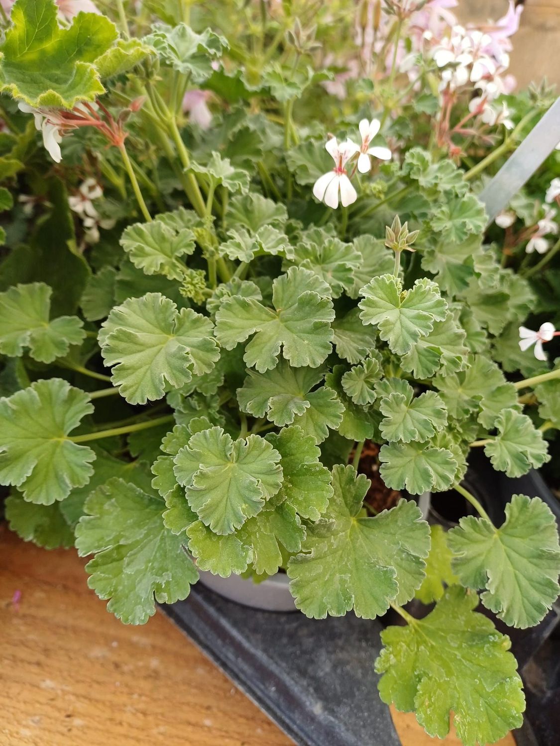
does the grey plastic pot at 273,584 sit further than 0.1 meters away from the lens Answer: yes
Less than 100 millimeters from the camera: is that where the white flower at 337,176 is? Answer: no
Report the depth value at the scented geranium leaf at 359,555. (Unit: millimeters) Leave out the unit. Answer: 269
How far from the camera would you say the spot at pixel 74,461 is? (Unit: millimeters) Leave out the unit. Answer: 284
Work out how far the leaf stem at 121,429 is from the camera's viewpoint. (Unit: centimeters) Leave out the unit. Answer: 30.1
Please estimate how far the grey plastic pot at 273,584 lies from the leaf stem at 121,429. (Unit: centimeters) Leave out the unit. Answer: 9.2
